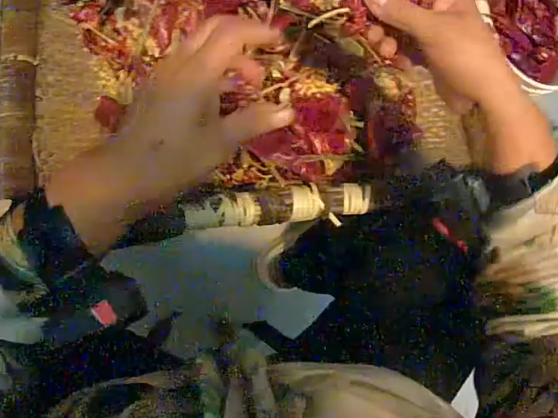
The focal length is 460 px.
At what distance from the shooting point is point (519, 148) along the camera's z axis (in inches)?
11.23

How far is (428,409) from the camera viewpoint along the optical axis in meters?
0.248

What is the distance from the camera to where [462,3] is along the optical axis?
28.7 cm

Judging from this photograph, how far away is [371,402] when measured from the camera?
0.255 m

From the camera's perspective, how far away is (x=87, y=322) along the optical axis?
26.3 centimetres

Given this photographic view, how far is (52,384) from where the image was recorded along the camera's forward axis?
0.247 metres

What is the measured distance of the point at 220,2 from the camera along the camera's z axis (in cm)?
44.7

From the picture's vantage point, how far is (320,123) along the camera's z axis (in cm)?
48.0

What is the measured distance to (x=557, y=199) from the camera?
28.3cm
